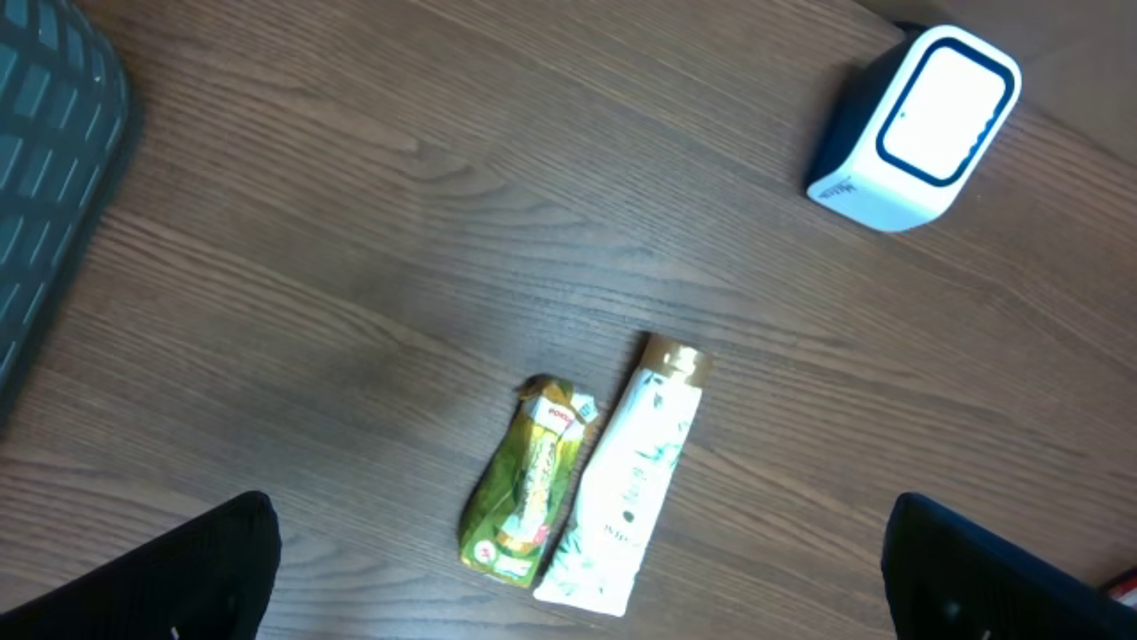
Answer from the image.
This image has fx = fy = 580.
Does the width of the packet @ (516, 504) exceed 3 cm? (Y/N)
Y
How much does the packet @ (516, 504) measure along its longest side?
13.6 cm
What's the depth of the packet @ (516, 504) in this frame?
37.8 cm
